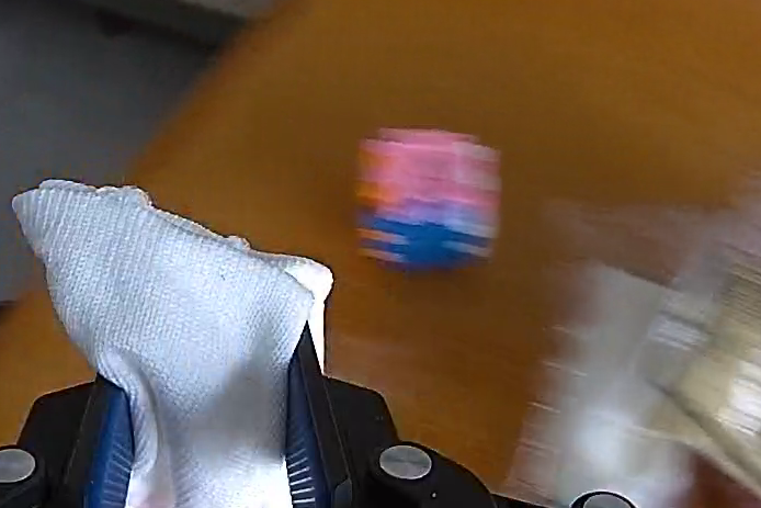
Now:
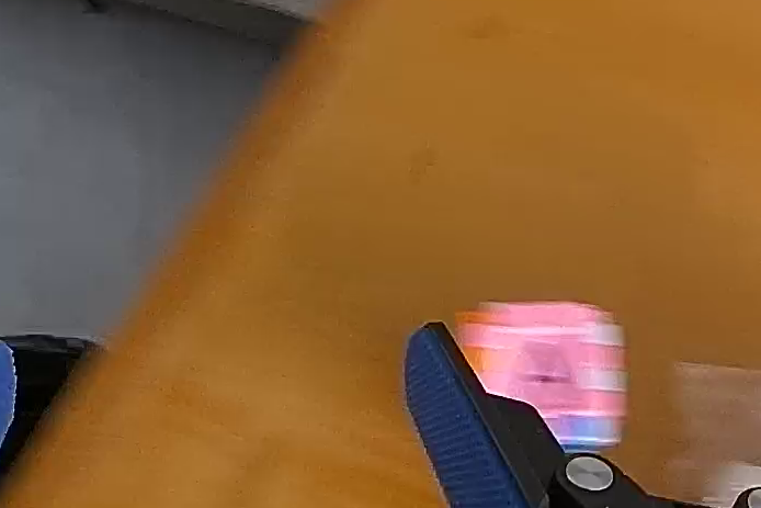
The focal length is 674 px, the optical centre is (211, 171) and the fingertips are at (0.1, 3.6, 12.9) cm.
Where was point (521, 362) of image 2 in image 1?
[408, 165]
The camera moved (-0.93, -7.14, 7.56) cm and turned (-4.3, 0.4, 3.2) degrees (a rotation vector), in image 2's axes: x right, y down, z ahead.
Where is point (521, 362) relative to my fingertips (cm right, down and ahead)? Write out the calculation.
Match in image 1: (408, 165)
Lens distortion: too large to triangulate
Depth ≈ 15.8 cm
Right of the camera ≈ 8.1 cm
Down from the camera ≈ 5.0 cm
From the fingertips = (right, down, depth) − fingertips = (8.1, 5.0, 15.8) − (0.1, 3.6, 12.9) = (8.0, 1.4, 2.9) cm
Between the fingers? no
